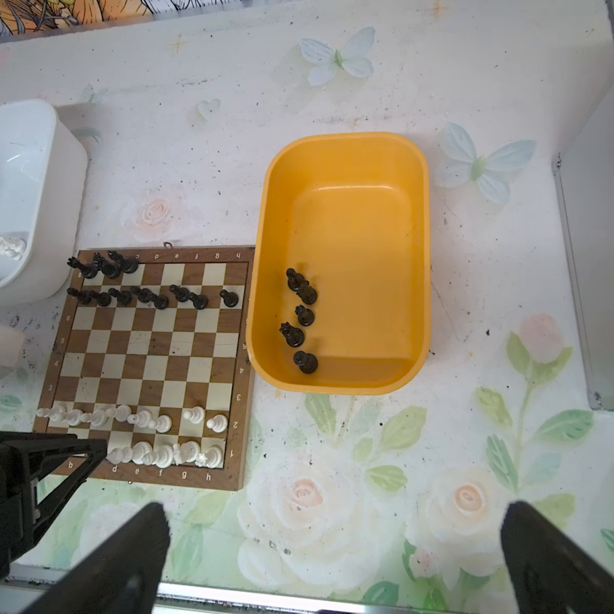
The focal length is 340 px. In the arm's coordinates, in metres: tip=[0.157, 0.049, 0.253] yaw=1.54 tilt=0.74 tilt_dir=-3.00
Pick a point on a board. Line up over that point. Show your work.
Board: pixel (162, 361)
Spot straight below the gripper: (370, 448)
Error right in the image ≈ -0.220 m
Error up in the image ≈ 0.082 m
Image right, in the arm's axes = (cos(yaw), sin(yaw)) = (cos(1.54), sin(1.54)) = (0.031, 1.000)
Image up, in the arm's axes = (-sin(yaw), cos(yaw)) = (-1.000, 0.031)
Move = error right × image right + error up × image up = -0.220 × (0.031, 1.000) + 0.082 × (-1.000, 0.031) = (-0.089, -0.217) m
Target = tip + move = (0.157, 0.049) + (-0.089, -0.217) = (0.068, -0.168) m
Distance to move = √((-0.089)² + (-0.217)²) = 0.235 m
Lined up already (within 0.02 m)? 0.235 ≥ 0.02, so no
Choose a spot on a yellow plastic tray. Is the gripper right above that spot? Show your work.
Yellow plastic tray: pixel (346, 188)
Spot straight below the gripper: (370, 448)
Error right in the image ≈ -0.020 m
Error up in the image ≈ 0.272 m
Image right, in the arm's axes = (cos(yaw), sin(yaw)) = (cos(1.54), sin(1.54)) = (0.031, 1.000)
Image up, in the arm's axes = (-sin(yaw), cos(yaw)) = (-1.000, 0.031)
Move = error right × image right + error up × image up = -0.020 × (0.031, 1.000) + 0.272 × (-1.000, 0.031) = (-0.273, -0.012) m
Target = tip + move = (0.157, 0.049) + (-0.273, -0.012) = (-0.116, 0.037) m
Distance to move = √((-0.273)² + (-0.012)²) = 0.273 m
Lined up (within 0.02 m)? 0.273 ≥ 0.02, so no
